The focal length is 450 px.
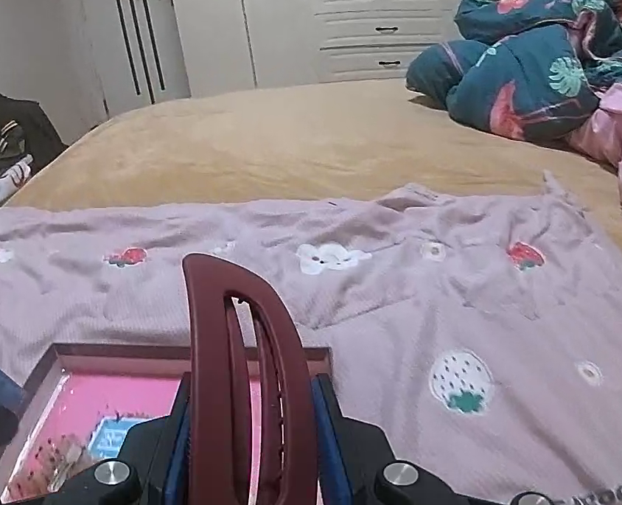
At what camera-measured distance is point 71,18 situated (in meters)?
2.680

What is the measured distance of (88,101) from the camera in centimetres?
304.2

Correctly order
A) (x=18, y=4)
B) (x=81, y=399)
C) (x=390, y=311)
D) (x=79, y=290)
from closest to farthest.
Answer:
1. (x=81, y=399)
2. (x=390, y=311)
3. (x=79, y=290)
4. (x=18, y=4)

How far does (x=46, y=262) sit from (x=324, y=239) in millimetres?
429

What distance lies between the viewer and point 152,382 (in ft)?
1.398

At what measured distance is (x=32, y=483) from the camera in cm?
28.7

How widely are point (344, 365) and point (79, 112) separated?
3.244m

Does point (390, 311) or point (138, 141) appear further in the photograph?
point (138, 141)

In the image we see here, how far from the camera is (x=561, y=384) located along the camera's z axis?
36.7 centimetres

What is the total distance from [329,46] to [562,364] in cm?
240.7

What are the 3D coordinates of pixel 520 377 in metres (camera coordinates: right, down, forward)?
(0.200, 0.113, 0.382)

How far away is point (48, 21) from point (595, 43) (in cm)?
314.3

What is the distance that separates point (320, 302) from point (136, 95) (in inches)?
123.67

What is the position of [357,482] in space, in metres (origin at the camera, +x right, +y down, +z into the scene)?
(0.010, 0.043, 0.077)

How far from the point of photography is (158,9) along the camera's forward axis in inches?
106.75

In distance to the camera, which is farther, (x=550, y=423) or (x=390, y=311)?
(x=390, y=311)

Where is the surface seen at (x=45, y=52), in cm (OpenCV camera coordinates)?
(-173.5, -138.6, 244.8)

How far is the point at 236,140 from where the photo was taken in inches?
43.51

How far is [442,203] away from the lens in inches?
26.77

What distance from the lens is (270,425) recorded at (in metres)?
0.100

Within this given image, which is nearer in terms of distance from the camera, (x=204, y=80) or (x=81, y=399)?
(x=81, y=399)

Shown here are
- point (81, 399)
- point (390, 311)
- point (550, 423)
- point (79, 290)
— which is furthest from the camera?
point (79, 290)

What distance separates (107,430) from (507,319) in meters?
0.422
